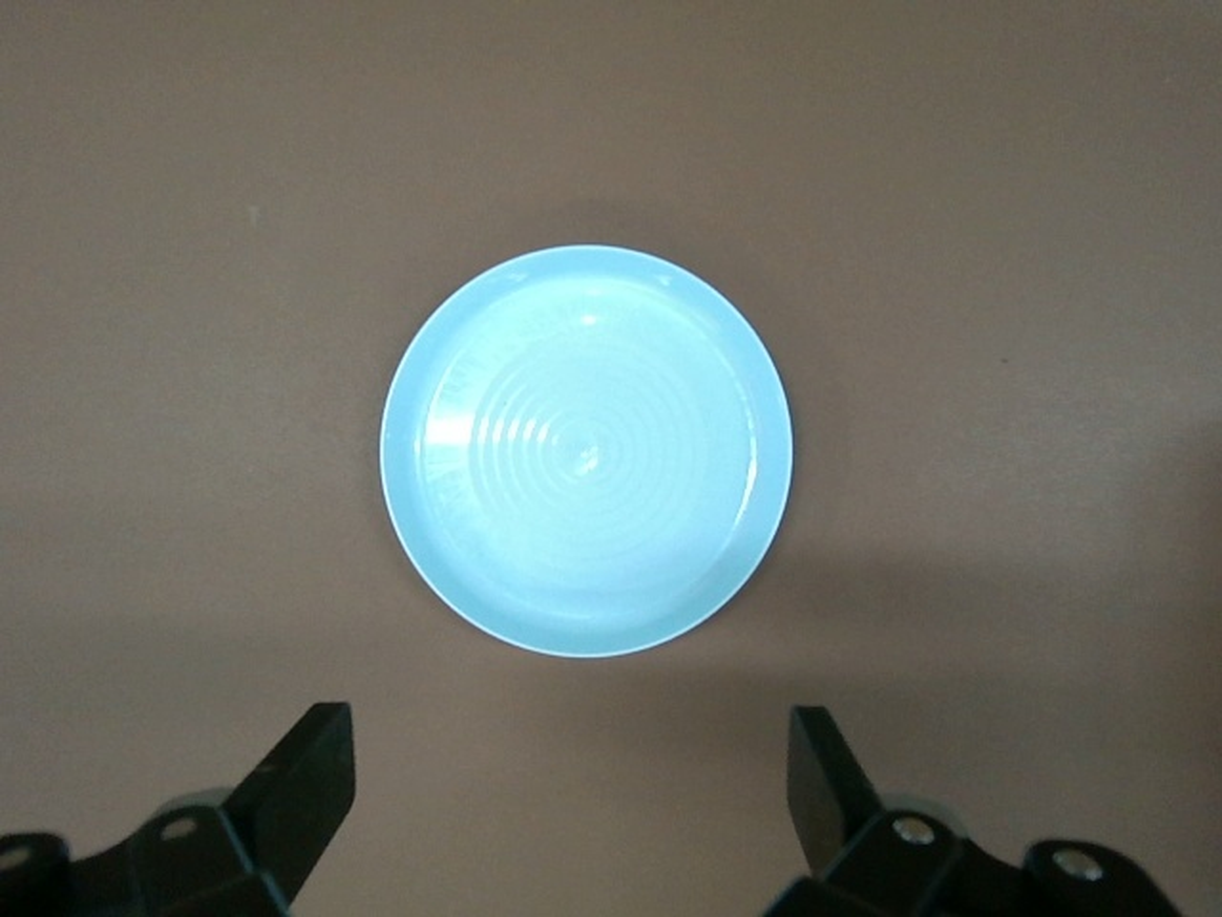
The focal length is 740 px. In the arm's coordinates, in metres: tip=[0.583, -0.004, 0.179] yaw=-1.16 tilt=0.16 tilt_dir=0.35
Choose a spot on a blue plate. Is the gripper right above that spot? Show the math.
Blue plate: pixel (587, 467)
Where the gripper would land: (592, 629)
Error right in the image ≈ -0.001 m
Error up in the image ≈ 0.075 m
Image right, in the arm's axes = (cos(yaw), sin(yaw)) = (cos(-1.16), sin(-1.16)) = (0.399, -0.917)
Image up, in the arm's axes = (-sin(yaw), cos(yaw)) = (0.917, 0.399)
Move = error right * image right + error up * image up = -0.001 * (0.399, -0.917) + 0.075 * (0.917, 0.399) = (0.068, 0.031) m
New position = tip + move = (0.583, -0.004) + (0.068, 0.031) = (0.651, 0.027) m
Length of the move = sqrt(0.068^2 + 0.031^2) = 0.075 m
Lined up (within 0.02 m)? 0.075 >= 0.02, so no
